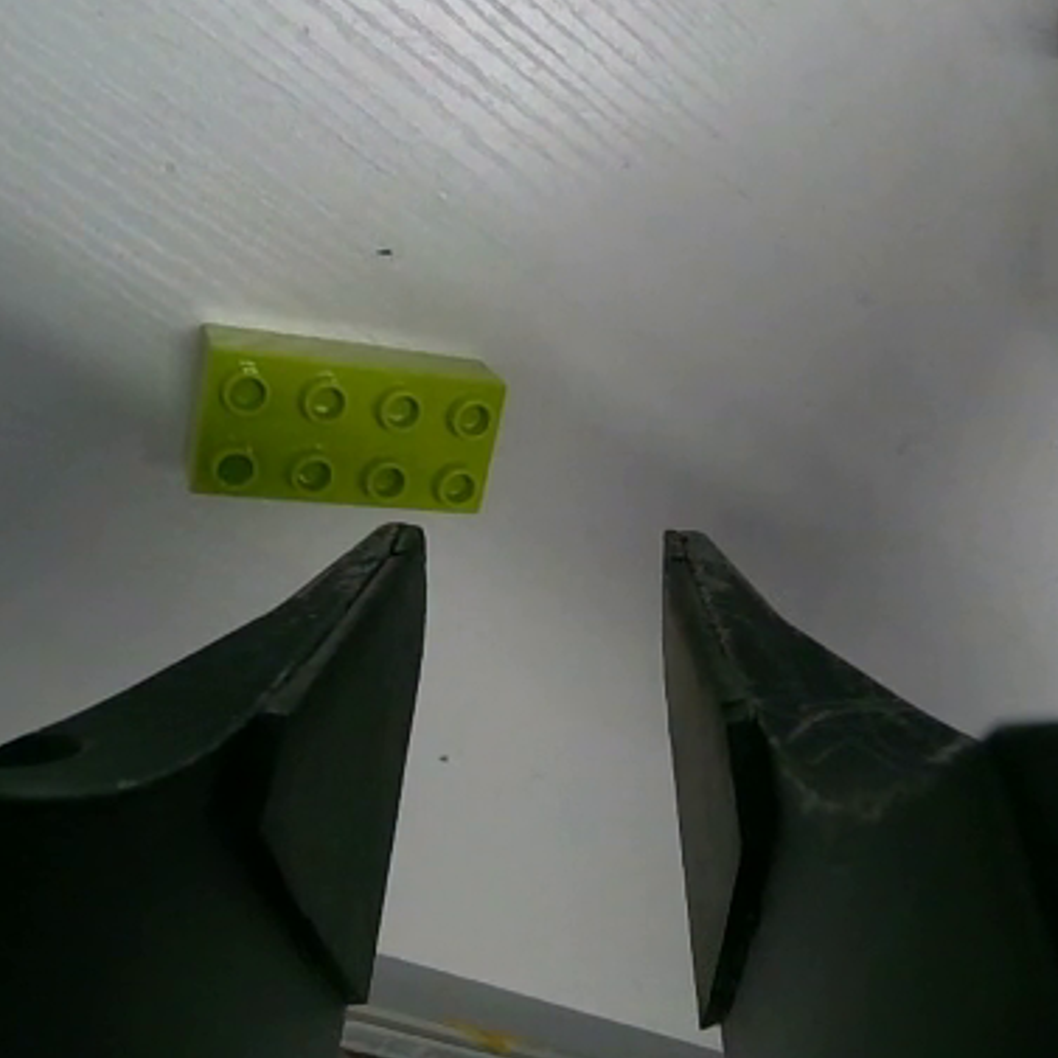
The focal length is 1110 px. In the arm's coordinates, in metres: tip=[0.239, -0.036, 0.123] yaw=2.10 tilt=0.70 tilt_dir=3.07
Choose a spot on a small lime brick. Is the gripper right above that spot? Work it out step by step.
Small lime brick: pixel (304, 419)
Going straight down, the gripper lands at: (364, 380)
Gap right in the picture ≈ -0.013 m
Gap up in the picture ≈ -0.007 m
Picture right, in the arm's axes = (cos(yaw), sin(yaw)) = (cos(2.10), sin(2.10)) = (-0.505, 0.863)
Picture up, in the arm's axes = (-sin(yaw), cos(yaw)) = (-0.863, -0.505)
Move = gap right × picture right + gap up × picture up = -0.013 × (-0.505, 0.863) + (-0.007) × (-0.863, -0.505) = (0.013, -0.008) m
Target = tip + move = (0.239, -0.036) + (0.013, -0.008) = (0.252, -0.044) m
Length of the move = √(0.013² + (-0.008)²) = 0.015 m
Lined up (within 0.02 m)? 0.015 < 0.02, so yes
